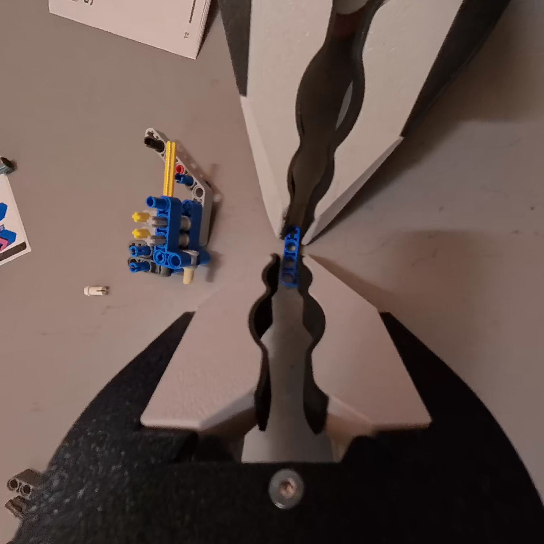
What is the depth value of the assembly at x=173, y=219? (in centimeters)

About 13.6 centimeters from the camera.

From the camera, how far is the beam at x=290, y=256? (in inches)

Its depth is about 6.0 inches.

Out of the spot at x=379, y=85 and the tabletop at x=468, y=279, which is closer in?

The spot at x=379, y=85.

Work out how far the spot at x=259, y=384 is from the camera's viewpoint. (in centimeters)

I'd estimate 7.1 centimeters.

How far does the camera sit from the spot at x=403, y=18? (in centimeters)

Its depth is about 9.4 centimeters.

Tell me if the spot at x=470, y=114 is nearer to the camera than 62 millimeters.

no

